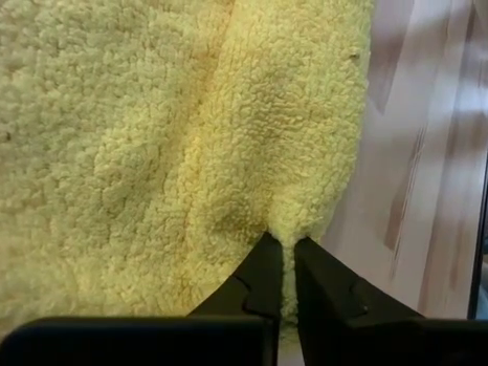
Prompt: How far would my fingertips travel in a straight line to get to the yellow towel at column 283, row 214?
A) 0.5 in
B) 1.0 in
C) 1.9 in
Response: A)

